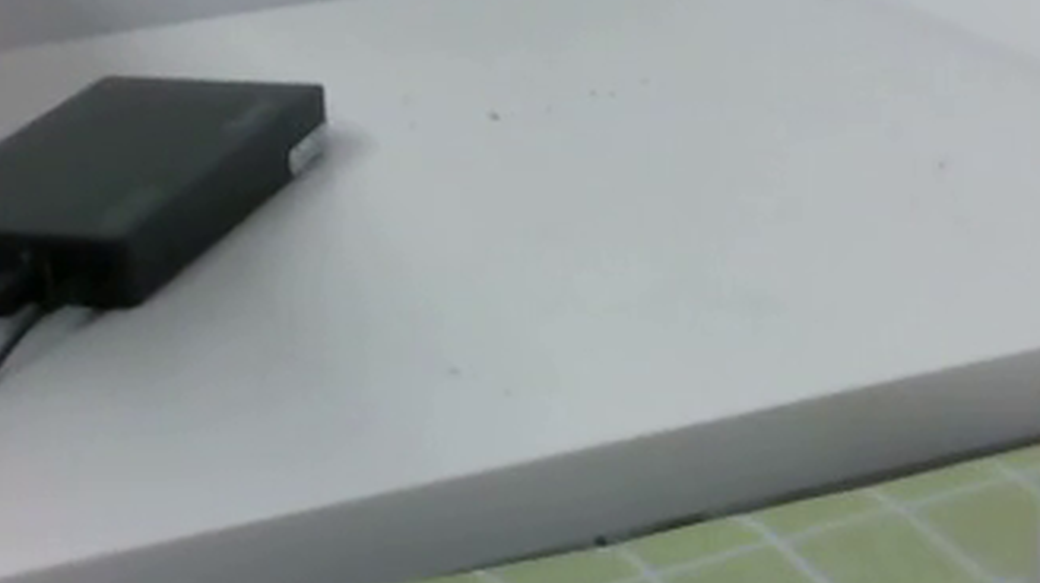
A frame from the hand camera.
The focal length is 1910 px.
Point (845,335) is 0 mm above the work surface.
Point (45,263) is 20 mm above the work surface.
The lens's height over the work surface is 281 mm.
